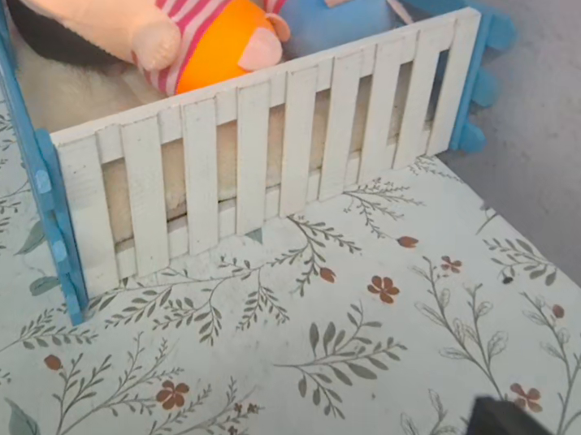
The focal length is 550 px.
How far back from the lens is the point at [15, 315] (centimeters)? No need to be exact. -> 29
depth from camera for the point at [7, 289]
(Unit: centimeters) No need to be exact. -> 30
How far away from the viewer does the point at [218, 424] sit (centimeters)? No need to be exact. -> 27
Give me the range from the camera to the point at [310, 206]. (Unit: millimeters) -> 368
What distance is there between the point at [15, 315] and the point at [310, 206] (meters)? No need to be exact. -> 0.19
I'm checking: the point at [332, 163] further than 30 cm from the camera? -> yes
